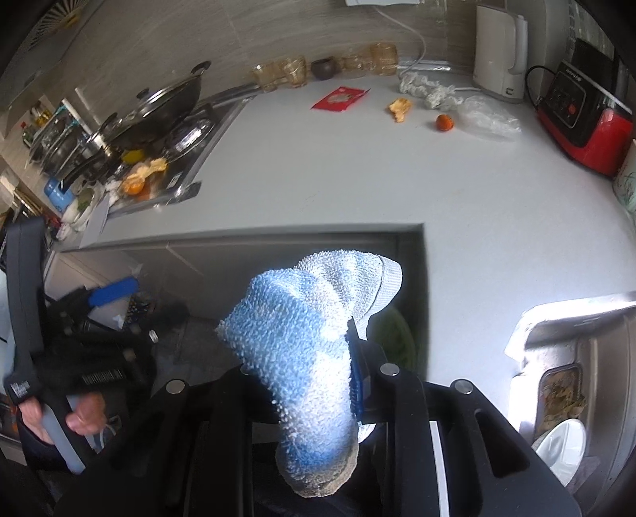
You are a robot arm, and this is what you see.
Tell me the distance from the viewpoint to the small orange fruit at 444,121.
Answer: The distance between the camera and the small orange fruit at 444,121 comes out to 325 millimeters.
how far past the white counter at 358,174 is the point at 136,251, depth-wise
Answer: Relative to the white counter at 358,174, the point at 136,251 is further back by 169 millimeters.
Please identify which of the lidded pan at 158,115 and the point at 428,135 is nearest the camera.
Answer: Comparing how far the lidded pan at 158,115 and the point at 428,135 are from the camera, the nearer is the point at 428,135.
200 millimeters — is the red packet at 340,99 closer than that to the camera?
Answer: No
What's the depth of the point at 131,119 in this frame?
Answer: The distance between the camera and the point at 131,119 comes out to 353 millimeters.
